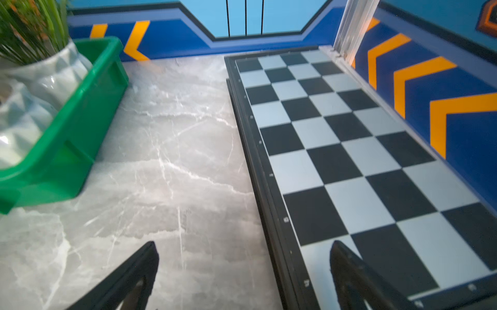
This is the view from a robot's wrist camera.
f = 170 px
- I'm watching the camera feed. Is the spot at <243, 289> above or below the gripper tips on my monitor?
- The spot at <243, 289> appears below the gripper tips in the shot.
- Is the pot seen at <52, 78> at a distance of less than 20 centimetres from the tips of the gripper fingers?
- no
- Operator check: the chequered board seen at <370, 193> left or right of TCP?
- Pretty sure it's right.
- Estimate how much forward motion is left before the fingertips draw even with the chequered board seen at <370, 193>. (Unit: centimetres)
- Roughly 4.6 centimetres ahead of the tips.
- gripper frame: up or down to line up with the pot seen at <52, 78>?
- Move up.
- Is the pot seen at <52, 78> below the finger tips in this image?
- No.
